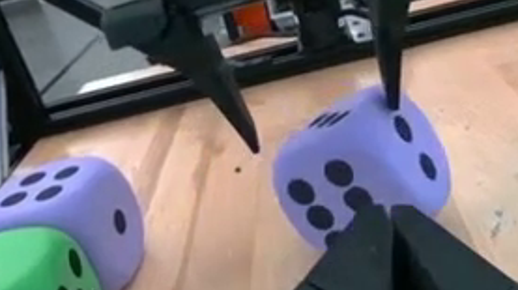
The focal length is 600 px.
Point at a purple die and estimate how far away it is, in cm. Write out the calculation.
Position in the image: (71, 197)
Endpoints: (6, 182), (143, 246)
Size in the image = √((143 - 6)² + (246 - 182)²) = 151 px
Actual size ≈ 9.8 cm
Depth = focal length · actual size / size in the image = 600 · 9.8 / 151 = 38.9 cm
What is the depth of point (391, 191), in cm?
33.4
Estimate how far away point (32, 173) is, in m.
0.404
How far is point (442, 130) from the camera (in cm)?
49.8
